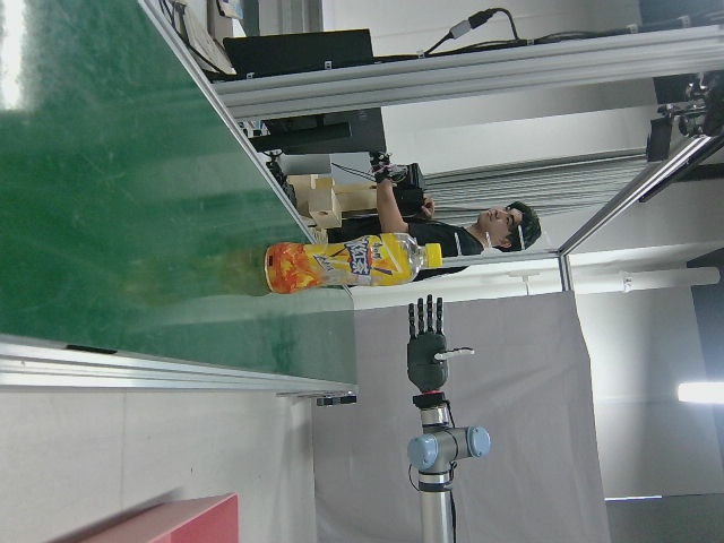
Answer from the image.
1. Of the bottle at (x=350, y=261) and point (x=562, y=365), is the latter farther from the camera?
yes
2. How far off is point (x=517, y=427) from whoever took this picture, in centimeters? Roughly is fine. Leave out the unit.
171
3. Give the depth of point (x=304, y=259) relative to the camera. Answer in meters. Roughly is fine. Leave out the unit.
0.66
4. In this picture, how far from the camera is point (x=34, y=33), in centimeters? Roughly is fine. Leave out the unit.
26
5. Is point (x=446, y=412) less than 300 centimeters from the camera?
yes
